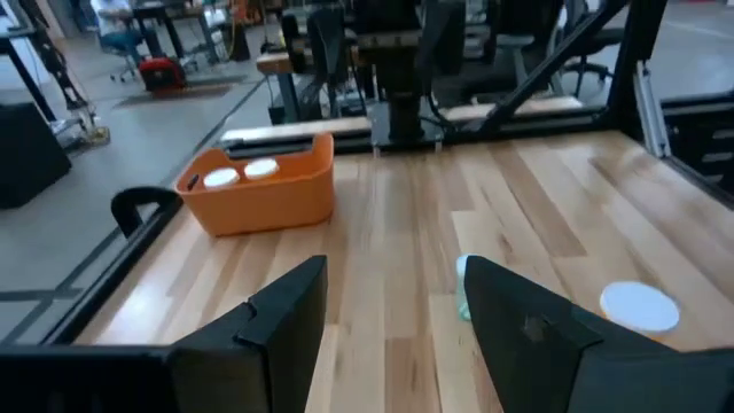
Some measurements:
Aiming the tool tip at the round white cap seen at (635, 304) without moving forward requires 6.9 in to the right and 3.7 in down.
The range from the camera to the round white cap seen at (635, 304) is 10.1 in.
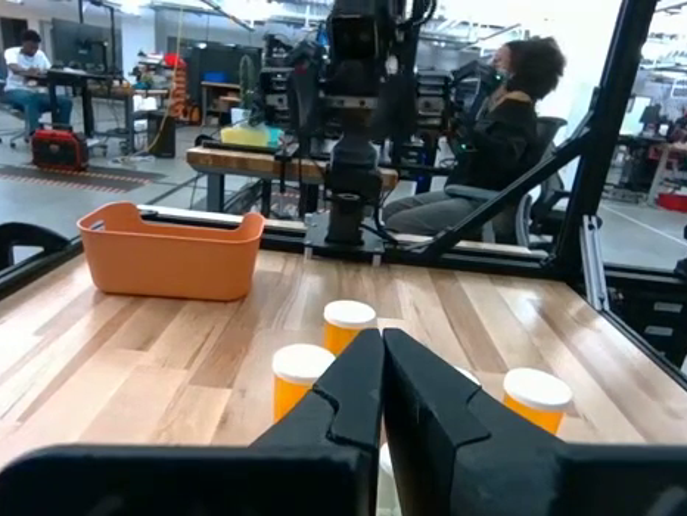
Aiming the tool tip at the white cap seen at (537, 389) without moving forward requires 4.8 in to the right and 5.3 in down.
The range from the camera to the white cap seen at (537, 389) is 13.0 in.
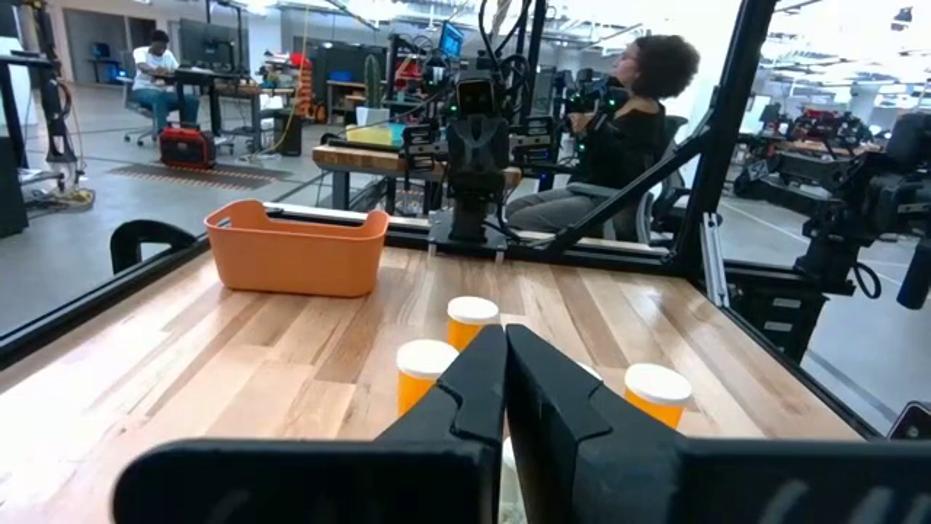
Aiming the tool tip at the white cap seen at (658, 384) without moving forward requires 4.8 in to the right and 5.4 in down.
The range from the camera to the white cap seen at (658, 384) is 13.0 in.
